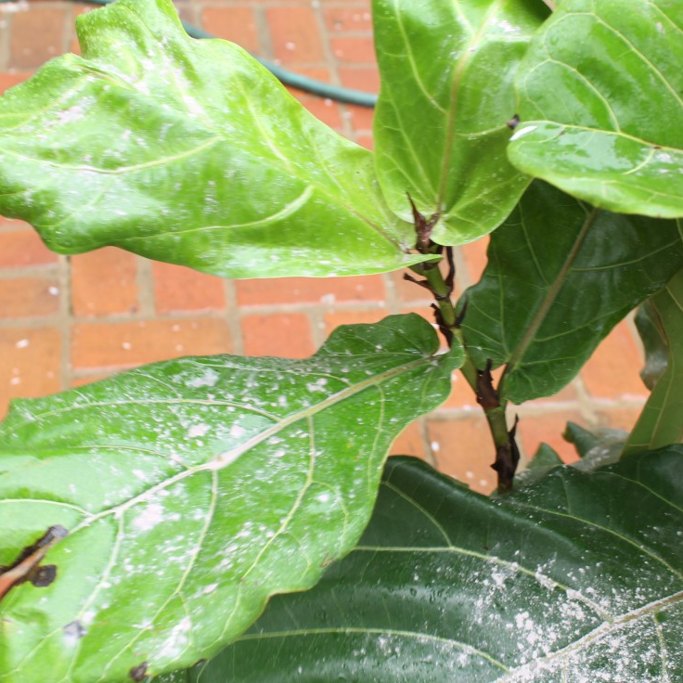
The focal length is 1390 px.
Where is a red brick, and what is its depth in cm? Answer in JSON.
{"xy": [147, 341], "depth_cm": 170.4}
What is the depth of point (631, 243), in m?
0.70
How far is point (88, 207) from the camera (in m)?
0.61
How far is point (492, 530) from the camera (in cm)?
69.5
